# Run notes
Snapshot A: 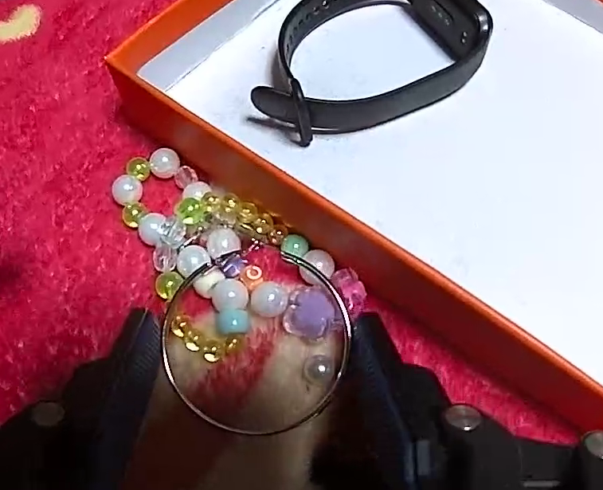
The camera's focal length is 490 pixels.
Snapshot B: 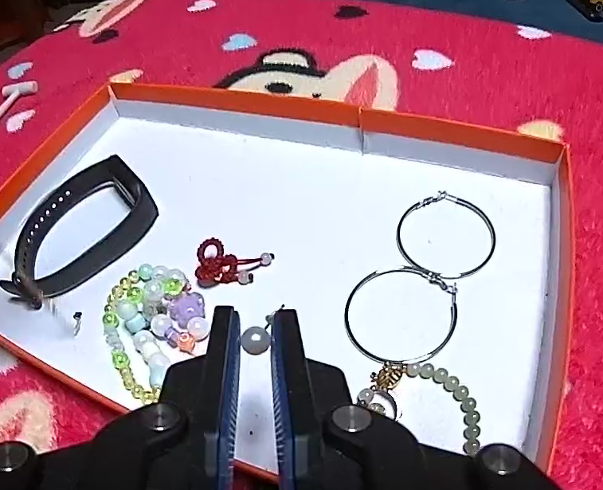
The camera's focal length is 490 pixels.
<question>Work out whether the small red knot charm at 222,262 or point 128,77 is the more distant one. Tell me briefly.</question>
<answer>Looks like point 128,77.</answer>
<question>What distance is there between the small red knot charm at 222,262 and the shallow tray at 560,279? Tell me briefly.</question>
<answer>Roughly 0.141 m.</answer>
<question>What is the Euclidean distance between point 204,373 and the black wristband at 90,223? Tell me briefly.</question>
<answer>It comes to 0.175 m.</answer>
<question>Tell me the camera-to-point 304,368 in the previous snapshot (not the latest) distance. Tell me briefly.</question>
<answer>Point 304,368 in the previous snapshot (not the latest) sits about 0.120 m away.</answer>
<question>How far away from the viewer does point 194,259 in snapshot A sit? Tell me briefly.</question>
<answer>The camera is 0.130 m from point 194,259 in snapshot A.</answer>
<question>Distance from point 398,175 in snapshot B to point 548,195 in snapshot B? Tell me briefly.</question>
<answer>~0.078 m</answer>
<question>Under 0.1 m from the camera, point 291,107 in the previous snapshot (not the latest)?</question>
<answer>nope</answer>
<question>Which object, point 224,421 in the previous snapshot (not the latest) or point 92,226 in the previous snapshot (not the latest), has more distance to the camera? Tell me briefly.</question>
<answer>Point 92,226 in the previous snapshot (not the latest), by depth.</answer>
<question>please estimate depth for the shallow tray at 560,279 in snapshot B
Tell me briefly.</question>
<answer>It's 0.174 m away.</answer>
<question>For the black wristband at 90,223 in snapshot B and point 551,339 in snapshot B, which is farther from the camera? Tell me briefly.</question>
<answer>The black wristband at 90,223 in snapshot B is the farther one.</answer>
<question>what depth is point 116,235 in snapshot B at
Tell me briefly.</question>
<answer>Maybe 0.217 m.</answer>
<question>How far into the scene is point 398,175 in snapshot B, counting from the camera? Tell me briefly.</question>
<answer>That's 0.239 m.</answer>
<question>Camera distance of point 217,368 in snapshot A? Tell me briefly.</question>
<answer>0.119 m.</answer>
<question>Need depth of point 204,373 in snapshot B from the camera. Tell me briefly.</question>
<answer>That's 0.097 m.</answer>
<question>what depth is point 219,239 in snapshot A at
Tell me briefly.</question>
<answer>Somewhere near 0.131 m.</answer>
